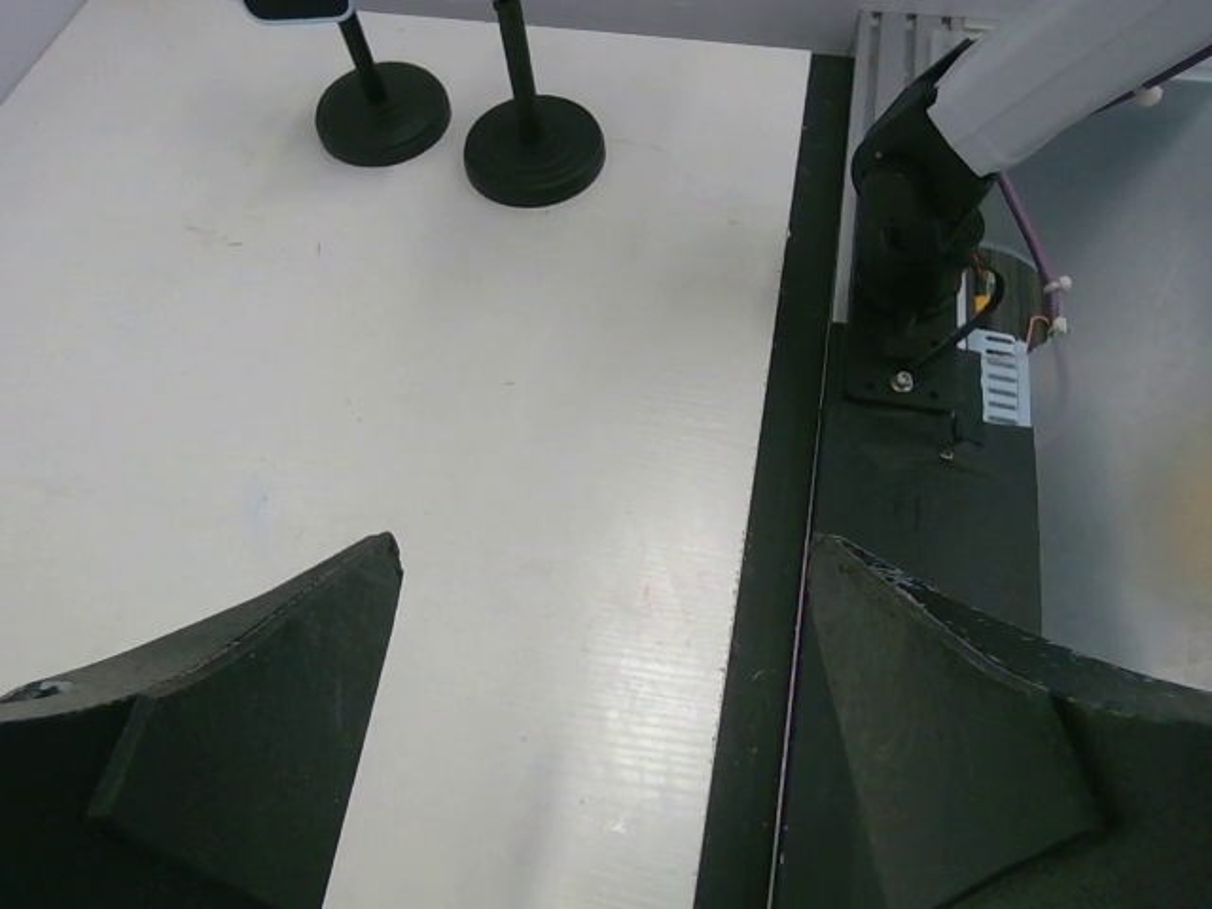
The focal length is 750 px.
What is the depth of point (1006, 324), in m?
0.499
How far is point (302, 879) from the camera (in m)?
0.104
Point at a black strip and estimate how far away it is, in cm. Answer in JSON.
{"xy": [743, 809], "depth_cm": 38.0}
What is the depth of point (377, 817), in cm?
38.4
